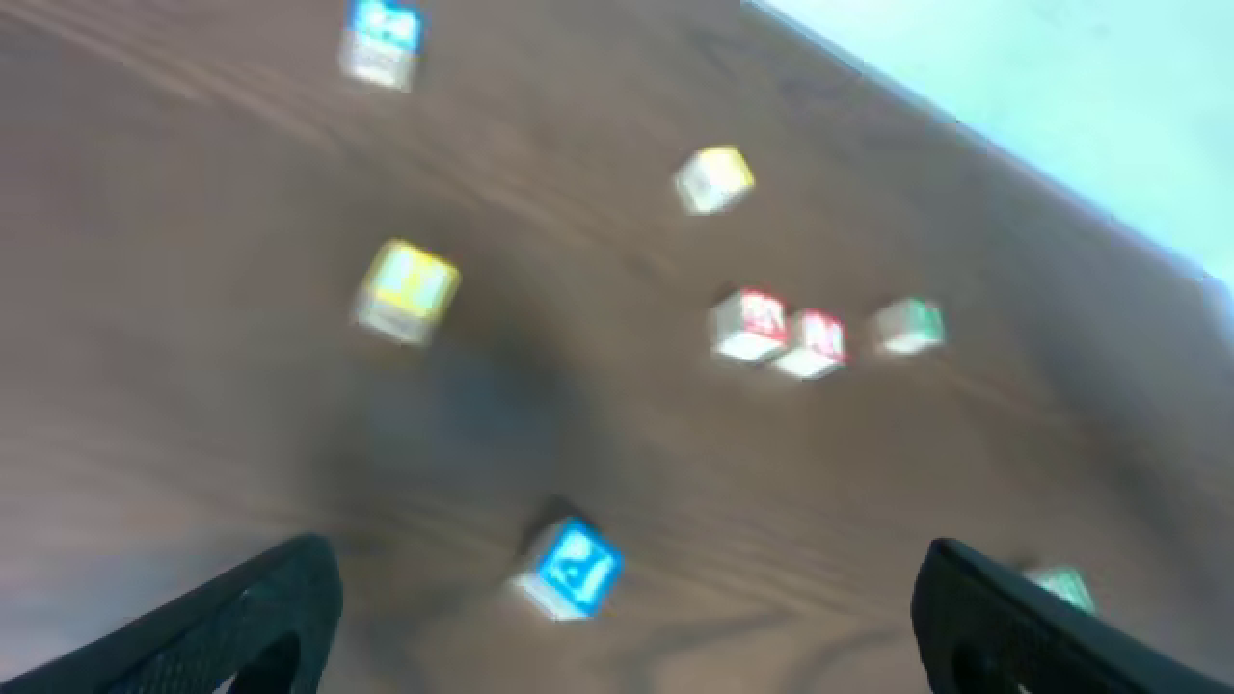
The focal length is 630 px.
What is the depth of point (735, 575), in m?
0.33
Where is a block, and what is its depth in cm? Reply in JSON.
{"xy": [567, 577], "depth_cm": 25.7}
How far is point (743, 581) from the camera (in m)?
0.33
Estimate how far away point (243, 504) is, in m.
0.24
